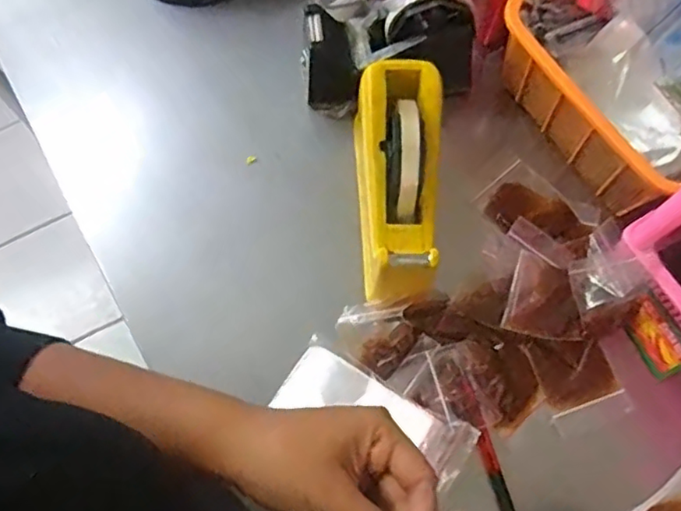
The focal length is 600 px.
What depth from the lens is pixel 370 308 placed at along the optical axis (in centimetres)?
50.2

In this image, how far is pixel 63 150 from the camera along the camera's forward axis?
669mm

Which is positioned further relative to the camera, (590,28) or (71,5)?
(71,5)

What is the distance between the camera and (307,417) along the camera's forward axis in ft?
1.061

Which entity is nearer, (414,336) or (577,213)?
(414,336)

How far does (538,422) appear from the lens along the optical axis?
49.8 centimetres

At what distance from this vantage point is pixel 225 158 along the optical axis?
0.642 meters

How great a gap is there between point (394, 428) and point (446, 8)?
0.377 metres

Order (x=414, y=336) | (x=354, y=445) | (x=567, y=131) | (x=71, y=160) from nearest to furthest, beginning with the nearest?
(x=354, y=445)
(x=414, y=336)
(x=567, y=131)
(x=71, y=160)

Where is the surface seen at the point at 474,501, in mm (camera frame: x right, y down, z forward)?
(121, 222, 538)

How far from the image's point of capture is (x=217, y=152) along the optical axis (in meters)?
0.645

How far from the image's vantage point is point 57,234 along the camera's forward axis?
4.947 feet

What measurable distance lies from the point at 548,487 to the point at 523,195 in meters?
0.262

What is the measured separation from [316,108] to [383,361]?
0.862 feet

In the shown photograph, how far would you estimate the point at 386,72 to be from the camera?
50.6cm

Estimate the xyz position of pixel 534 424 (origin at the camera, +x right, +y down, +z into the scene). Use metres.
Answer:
(0.163, 0.142, 0.498)

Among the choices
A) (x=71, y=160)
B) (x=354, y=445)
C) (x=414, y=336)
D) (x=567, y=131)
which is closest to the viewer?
(x=354, y=445)

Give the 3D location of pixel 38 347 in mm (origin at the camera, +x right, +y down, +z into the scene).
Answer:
(-171, 52, 348)

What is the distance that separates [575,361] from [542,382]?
3.4cm

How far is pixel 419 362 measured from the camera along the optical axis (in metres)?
0.502

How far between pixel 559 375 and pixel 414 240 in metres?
0.171

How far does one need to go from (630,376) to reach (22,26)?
0.768 m

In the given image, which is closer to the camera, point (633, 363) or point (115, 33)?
point (633, 363)
